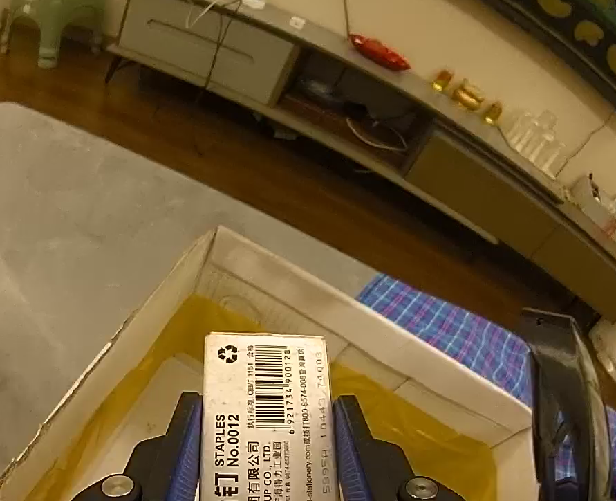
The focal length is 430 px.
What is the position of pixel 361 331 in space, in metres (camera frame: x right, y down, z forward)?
(0.028, 0.041, 0.215)

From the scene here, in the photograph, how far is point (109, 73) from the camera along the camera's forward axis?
138.9 centimetres

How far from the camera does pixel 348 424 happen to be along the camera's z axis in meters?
0.098

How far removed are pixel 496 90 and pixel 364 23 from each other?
1.815 ft

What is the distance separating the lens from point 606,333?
156.7cm

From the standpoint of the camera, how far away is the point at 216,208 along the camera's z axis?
0.410m

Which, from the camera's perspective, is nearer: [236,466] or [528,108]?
[236,466]

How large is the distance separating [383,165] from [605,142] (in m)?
1.022

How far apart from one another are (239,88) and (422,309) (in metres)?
1.126

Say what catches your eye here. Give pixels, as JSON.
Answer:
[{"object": "open cardboard box", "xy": [160, 314]}]

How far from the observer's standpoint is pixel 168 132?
4.459 ft

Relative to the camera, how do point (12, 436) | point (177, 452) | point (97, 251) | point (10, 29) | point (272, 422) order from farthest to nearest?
point (10, 29), point (97, 251), point (12, 436), point (272, 422), point (177, 452)

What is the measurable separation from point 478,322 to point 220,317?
0.314 metres

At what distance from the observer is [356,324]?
0.214 m

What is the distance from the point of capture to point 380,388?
0.233m

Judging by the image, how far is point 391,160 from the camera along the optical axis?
55.68 inches

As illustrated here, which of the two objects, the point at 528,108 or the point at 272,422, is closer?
the point at 272,422

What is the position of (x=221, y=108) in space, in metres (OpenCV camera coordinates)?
(-0.321, -0.550, 1.559)
